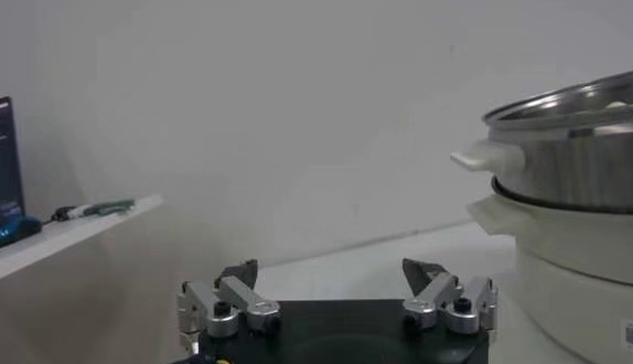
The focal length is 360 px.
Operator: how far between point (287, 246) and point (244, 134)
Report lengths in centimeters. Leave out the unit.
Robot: 25
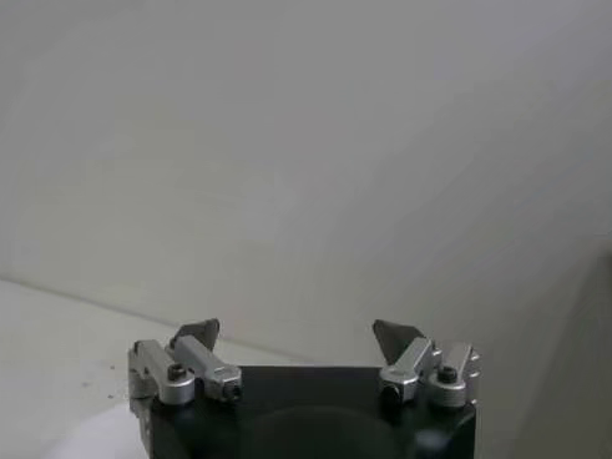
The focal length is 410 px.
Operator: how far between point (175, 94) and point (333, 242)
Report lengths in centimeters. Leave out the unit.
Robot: 30
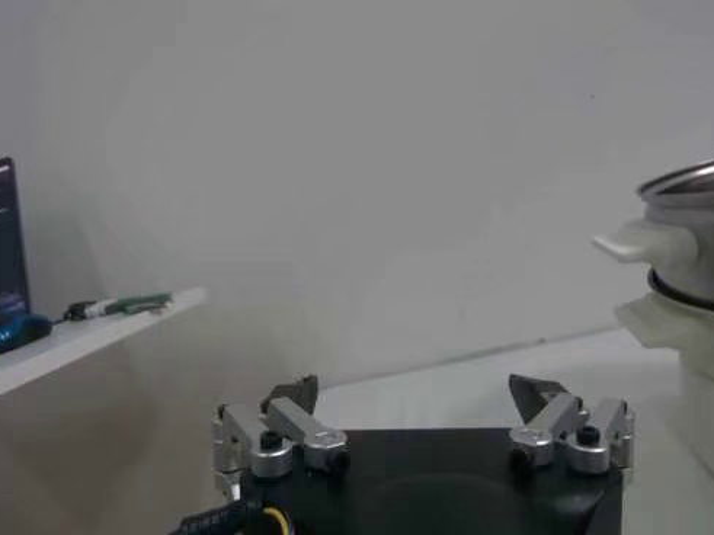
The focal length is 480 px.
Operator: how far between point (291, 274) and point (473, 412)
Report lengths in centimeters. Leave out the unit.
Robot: 35
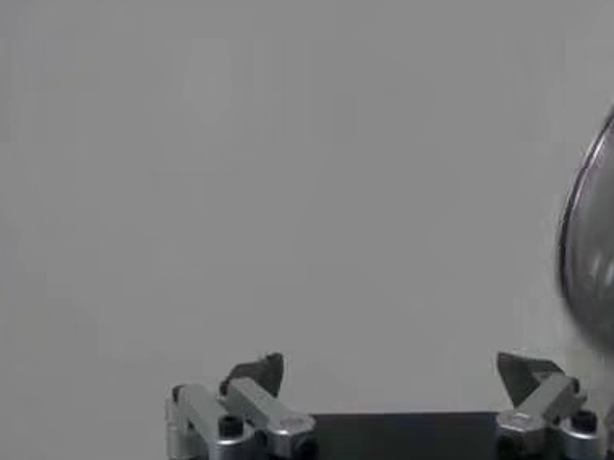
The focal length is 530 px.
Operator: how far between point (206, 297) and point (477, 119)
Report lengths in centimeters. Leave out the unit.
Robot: 37
